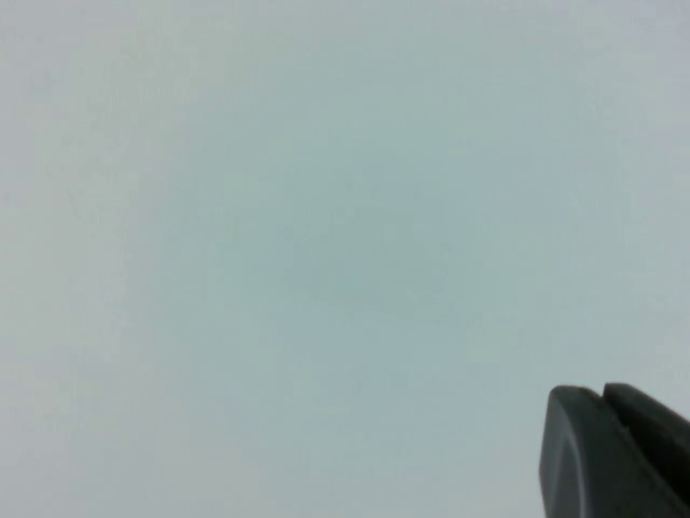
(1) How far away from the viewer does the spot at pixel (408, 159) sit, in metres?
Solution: 0.369 m
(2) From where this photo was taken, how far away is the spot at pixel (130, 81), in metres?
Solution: 0.378 m
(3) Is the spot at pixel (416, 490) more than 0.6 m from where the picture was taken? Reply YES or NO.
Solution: NO
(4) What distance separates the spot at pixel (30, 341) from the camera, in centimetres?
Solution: 38.8 cm
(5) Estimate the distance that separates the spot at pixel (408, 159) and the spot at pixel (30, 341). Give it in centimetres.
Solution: 24.6 cm
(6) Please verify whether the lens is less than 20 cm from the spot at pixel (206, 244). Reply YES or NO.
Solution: NO
